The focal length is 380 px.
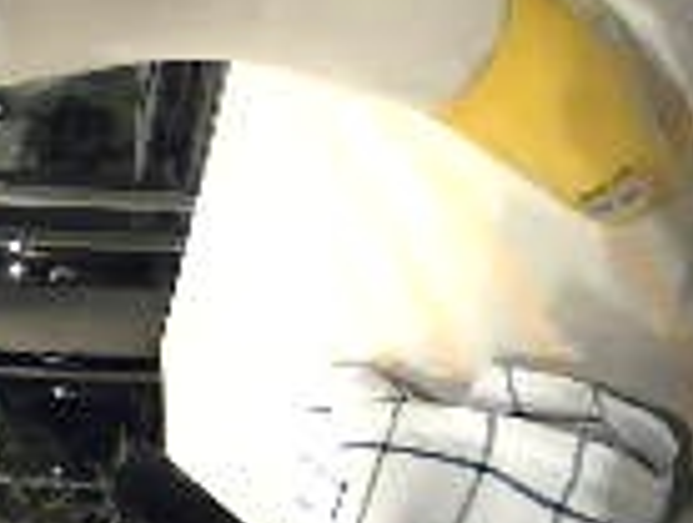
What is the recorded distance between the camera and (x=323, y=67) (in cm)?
7.3

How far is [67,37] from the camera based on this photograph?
0.041m

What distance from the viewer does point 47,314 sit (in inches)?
83.35

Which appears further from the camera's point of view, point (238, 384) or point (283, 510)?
point (238, 384)

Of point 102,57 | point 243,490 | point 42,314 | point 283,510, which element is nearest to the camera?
point 102,57

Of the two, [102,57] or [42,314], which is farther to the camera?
[42,314]

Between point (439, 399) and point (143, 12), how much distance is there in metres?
0.292

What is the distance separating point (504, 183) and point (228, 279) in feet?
2.041

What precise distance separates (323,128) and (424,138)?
0.545 feet

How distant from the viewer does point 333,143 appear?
1.359 feet

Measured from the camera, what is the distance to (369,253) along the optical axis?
0.365 m

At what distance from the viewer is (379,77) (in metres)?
0.078

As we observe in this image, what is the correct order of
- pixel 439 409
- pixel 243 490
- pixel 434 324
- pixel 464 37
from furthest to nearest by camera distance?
pixel 243 490 → pixel 434 324 → pixel 439 409 → pixel 464 37

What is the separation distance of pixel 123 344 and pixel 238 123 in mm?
2396

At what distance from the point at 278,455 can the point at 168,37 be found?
1.778ft

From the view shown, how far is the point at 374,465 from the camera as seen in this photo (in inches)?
8.57

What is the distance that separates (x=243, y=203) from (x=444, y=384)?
20.19 inches

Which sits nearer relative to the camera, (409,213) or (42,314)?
(409,213)

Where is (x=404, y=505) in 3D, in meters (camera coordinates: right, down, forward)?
(0.041, 0.125, 0.194)

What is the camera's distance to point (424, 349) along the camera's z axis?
302 millimetres

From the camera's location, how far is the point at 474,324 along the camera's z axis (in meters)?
0.264

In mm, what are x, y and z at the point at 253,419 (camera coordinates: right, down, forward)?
(-131, 255, 588)

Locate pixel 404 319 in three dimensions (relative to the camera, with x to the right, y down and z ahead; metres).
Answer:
(0.047, 0.045, 0.323)
